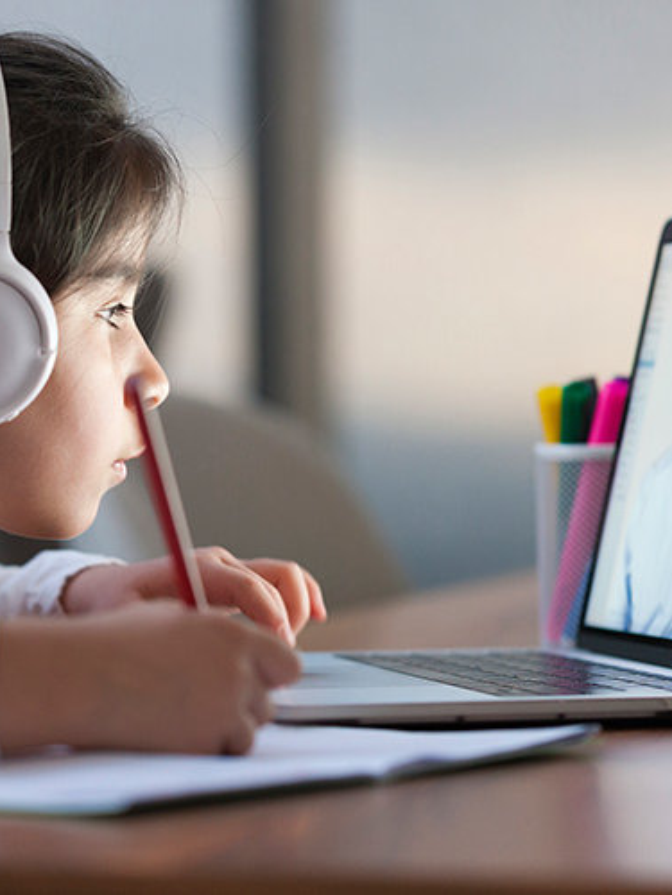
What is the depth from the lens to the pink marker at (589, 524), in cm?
140.9
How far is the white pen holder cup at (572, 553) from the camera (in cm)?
141.7
